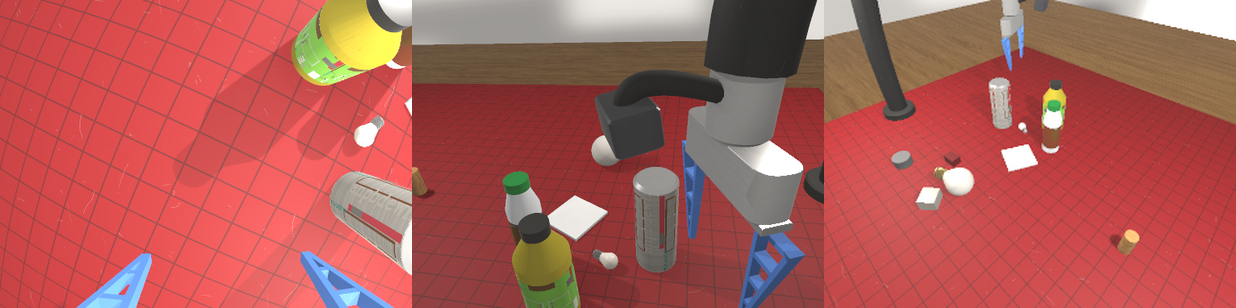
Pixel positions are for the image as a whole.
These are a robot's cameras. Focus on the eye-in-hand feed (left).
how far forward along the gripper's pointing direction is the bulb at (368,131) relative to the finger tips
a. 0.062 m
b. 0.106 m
b.
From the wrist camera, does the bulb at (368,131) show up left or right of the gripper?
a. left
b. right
b.
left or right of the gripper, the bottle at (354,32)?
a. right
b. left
a.
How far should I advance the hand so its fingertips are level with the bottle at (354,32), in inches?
0.9 in
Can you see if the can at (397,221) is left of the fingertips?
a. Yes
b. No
b.
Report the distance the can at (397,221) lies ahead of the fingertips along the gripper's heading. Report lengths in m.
0.006 m
